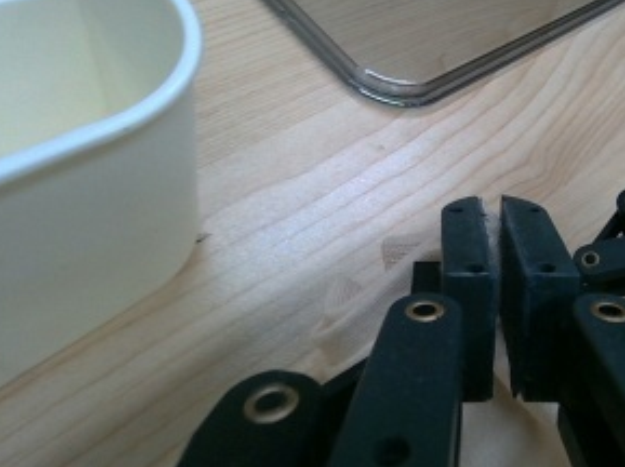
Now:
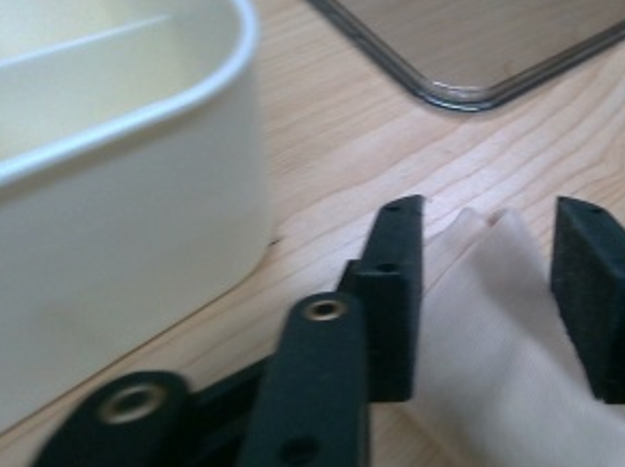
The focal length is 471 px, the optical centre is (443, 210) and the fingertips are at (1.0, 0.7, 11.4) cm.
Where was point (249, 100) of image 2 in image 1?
[189, 115]
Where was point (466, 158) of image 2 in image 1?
[398, 155]
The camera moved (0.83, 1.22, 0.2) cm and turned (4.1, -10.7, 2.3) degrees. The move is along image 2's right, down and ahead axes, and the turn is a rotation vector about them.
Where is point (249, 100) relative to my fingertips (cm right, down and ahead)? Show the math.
In image 1: (189, 115)
Lens distortion: small
With the camera's turn undone = (189, 115) rotated by (-4.1, 10.7, -2.3) degrees = (293, 163)
Disparity in y = 163 − 100 = 63 px
Pixels from centre = 163 − 210 = -47 px
Depth = (focal length × move down − pixels from centre × move ahead) ÷ disparity = (471 × 1.22 − (-47) × 0.2) ÷ 63 = (574.62 − (-9.4)) ÷ 63 = 584.02 ÷ 63 = 9.3 cm
Right of the camera = (x − centre x) × depth ÷ focal length = (249 − 443) × 9.3 ÷ 471 = -3.8 cm
Down from the camera = (y − centre y) × depth ÷ focal length = (100 − 210) × 9.3 ÷ 471 = -2.2 cm
From the fingertips = (right, down, depth) − fingertips = (-3.8, -2.2, 9.3) − (1.0, 0.7, 11.4) = (-4.8, -2.9, -2.1) cm
Is that point where the fingertips would close? no
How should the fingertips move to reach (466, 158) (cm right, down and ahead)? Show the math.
In image 1: (398, 155)
Lens distortion: small
With the camera's turn undone = (398, 155) rotated by (-4.1, 10.7, -2.3) degrees = (485, 189)
Disparity in y = 189 − 158 = 31 px
Pixels from centre = 189 − 210 = -21 px
Depth = (focal length × move down − pixels from centre × move ahead) ÷ disparity = (471 × 1.22 − (-21) × 0.2) ÷ 31 = (574.62 − (-4.2)) ÷ 31 = 578.82 ÷ 31 = 18.7 cm
Right of the camera = (x − centre x) × depth ÷ focal length = (466 − 443) × 18.7 ÷ 471 = 0.9 cm
Down from the camera = (y − centre y) × depth ÷ focal length = (158 − 210) × 18.7 ÷ 471 = -2.1 cm
From the fingertips = (right, down, depth) − fingertips = (0.9, -2.1, 18.7) − (1.0, 0.7, 11.4) = (-0.1, -2.8, 7.3) cm
Is that point where the fingertips would close? no
